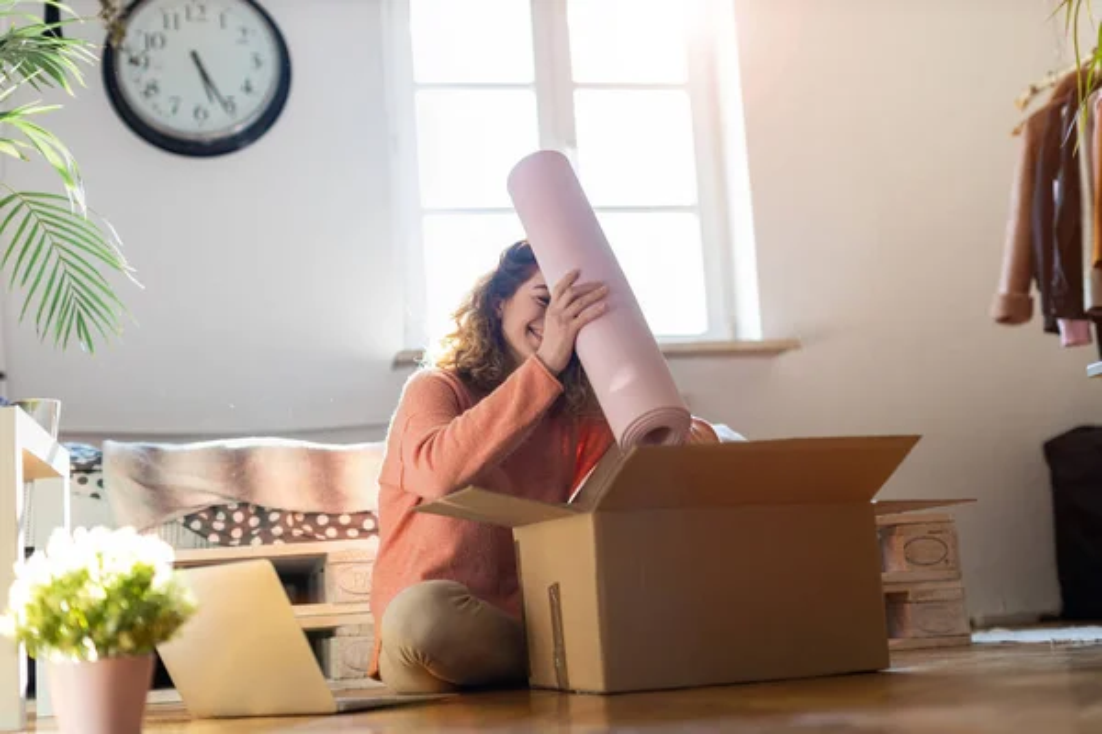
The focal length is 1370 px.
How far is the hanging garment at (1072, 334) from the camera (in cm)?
316.0
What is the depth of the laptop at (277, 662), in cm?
160.2
